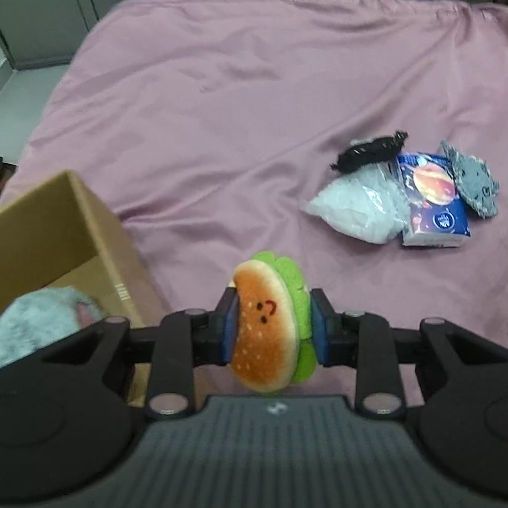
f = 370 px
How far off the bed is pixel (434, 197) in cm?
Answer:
2.5 cm.
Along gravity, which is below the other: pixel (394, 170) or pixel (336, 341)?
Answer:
Pixel (394, 170).
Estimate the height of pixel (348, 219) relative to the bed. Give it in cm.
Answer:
3.0 cm.
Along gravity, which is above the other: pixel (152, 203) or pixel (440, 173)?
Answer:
Pixel (440, 173).
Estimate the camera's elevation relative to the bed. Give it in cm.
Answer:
25.2 cm.
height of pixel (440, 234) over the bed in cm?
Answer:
2.5 cm.
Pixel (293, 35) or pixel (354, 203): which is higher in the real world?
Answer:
Pixel (354, 203).
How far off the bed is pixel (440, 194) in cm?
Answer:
2.4 cm.
